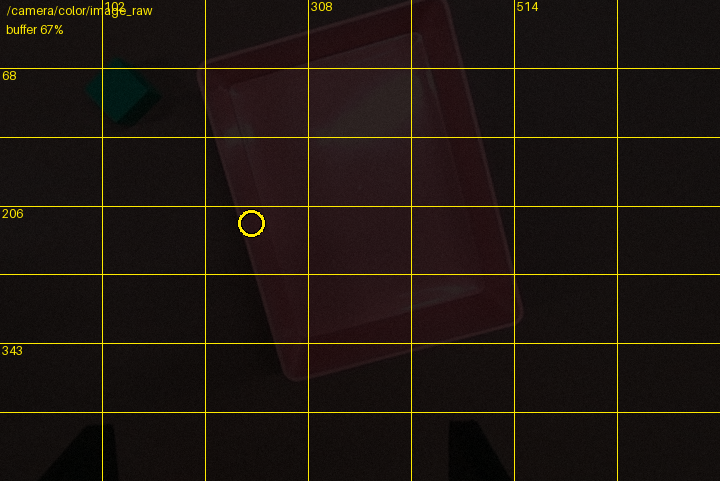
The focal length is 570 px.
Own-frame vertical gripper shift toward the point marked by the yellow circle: Up.
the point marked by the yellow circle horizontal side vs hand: Left.
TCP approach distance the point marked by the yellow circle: 41.8 cm.
